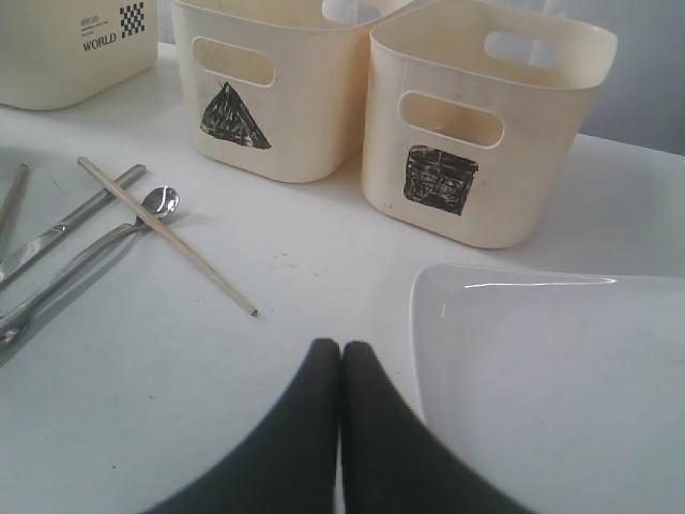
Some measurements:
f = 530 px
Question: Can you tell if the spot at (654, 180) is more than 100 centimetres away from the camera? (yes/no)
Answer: no

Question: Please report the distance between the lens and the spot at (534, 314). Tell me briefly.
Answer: It's roughly 37.7 centimetres from the lens.

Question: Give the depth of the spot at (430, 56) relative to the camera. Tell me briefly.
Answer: Depth: 53.2 centimetres.

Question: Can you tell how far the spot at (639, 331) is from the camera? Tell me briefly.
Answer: Roughly 37.0 centimetres.

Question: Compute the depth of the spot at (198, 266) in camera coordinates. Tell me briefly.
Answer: The spot at (198, 266) sits about 38.8 centimetres away.

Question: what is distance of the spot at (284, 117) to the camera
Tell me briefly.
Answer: Somewhere near 44.7 centimetres.

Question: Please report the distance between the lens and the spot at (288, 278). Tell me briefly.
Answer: That's 38.7 centimetres.

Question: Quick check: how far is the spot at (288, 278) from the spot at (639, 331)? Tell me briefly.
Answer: ~24.9 centimetres

